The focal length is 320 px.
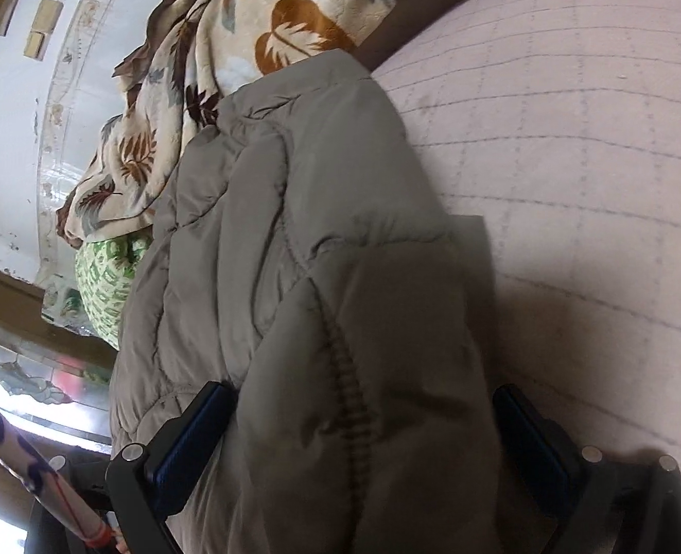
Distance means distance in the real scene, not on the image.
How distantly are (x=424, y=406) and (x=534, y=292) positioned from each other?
2.41 inches

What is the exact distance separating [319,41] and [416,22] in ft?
0.335

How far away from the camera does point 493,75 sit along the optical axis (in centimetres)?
14.9

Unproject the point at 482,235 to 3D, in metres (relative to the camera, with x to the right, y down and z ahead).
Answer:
(0.060, -0.018, 0.125)

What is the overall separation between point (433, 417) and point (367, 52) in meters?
0.337

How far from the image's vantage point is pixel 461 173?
14.6 centimetres

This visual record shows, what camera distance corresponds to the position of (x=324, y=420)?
7.7 centimetres

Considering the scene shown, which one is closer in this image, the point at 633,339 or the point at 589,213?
the point at 633,339

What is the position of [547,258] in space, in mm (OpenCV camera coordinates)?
(75, -8, 98)

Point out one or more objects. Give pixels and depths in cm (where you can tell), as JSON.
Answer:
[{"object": "leaf blanket", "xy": [243, 41], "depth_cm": 28.4}, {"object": "pink bed", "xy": [623, 169]}, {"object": "jacket", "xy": [314, 257]}]

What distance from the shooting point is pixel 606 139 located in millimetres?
87

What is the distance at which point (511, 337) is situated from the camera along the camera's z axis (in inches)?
3.95

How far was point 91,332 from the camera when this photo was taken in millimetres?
925

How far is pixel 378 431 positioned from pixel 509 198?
0.107 meters

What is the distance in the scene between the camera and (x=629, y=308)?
68 mm

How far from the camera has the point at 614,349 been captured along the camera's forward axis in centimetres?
6.9

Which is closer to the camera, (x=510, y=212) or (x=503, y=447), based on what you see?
(x=503, y=447)

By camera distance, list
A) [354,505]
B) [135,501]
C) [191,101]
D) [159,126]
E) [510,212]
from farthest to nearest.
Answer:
[159,126] → [191,101] → [510,212] → [354,505] → [135,501]
